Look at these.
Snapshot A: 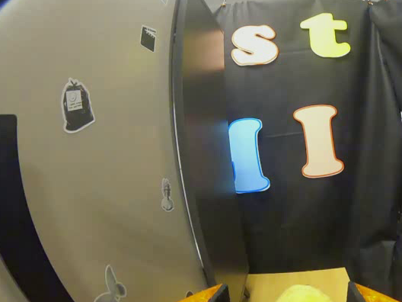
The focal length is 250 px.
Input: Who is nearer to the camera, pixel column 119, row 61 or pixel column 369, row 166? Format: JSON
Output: {"value": "pixel column 119, row 61"}
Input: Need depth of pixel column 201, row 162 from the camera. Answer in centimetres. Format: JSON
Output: {"value_cm": 44.9}
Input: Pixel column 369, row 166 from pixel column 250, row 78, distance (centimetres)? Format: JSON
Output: {"value_cm": 59.8}
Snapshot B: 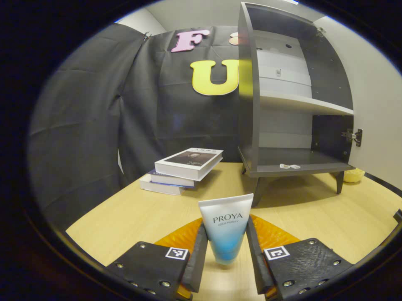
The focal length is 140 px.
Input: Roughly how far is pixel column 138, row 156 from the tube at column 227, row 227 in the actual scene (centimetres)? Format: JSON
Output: {"value_cm": 86.0}
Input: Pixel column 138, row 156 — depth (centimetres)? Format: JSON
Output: {"value_cm": 83.6}
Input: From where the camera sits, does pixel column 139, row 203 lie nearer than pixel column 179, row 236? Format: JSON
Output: {"value": false}
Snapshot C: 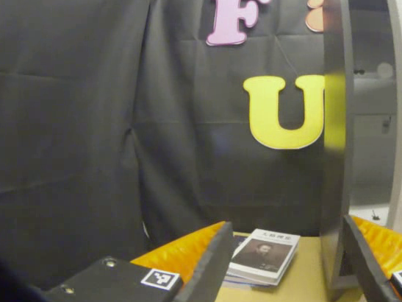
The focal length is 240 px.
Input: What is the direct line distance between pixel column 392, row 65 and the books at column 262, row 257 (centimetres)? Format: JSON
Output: {"value_cm": 80.1}
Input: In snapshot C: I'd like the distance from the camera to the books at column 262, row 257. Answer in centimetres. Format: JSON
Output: {"value_cm": 64.1}
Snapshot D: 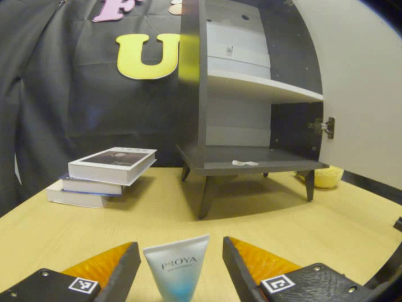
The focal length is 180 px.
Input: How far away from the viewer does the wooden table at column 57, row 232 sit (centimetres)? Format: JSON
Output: {"value_cm": 23.6}
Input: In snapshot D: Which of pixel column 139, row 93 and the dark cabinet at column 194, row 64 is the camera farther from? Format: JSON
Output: {"value": "pixel column 139, row 93"}
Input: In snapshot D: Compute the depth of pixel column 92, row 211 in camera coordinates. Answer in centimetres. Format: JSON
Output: {"value_cm": 35.1}
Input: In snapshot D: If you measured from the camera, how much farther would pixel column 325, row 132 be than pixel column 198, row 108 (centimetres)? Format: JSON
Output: {"value_cm": 8.6}
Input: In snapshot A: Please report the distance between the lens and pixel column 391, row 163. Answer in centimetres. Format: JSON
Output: {"value_cm": 65.6}
